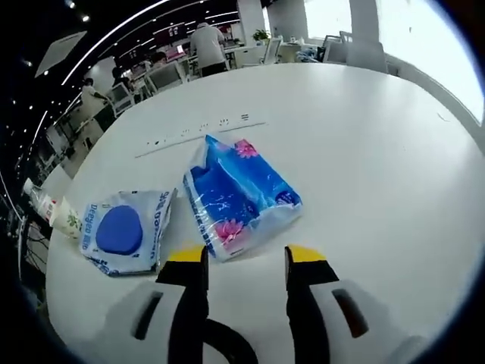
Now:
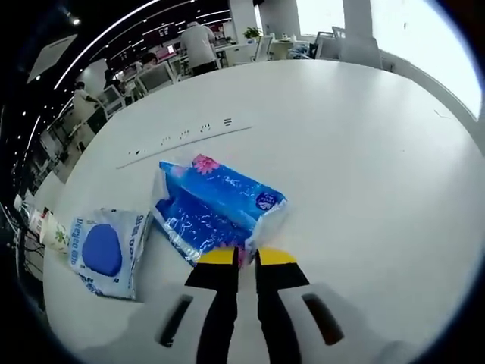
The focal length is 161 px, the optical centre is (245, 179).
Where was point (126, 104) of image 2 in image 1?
[135, 102]
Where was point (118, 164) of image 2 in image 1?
[136, 153]
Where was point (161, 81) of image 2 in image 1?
[171, 80]
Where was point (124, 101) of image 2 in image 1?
[133, 99]
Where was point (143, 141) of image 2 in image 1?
[161, 132]
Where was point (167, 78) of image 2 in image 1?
[177, 77]
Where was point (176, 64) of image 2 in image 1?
[184, 64]
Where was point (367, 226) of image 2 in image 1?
[369, 205]
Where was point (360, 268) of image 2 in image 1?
[364, 240]
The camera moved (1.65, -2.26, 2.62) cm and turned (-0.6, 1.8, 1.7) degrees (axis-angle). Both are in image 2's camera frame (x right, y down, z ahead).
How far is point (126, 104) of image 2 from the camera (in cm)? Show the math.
In image 1: (135, 102)
Lens distortion: too large to triangulate
Depth by eye ≈ 186.6 cm
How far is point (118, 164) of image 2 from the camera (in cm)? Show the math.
In image 1: (136, 153)
Lens distortion: too large to triangulate
Depth by eye ≈ 26.6 cm
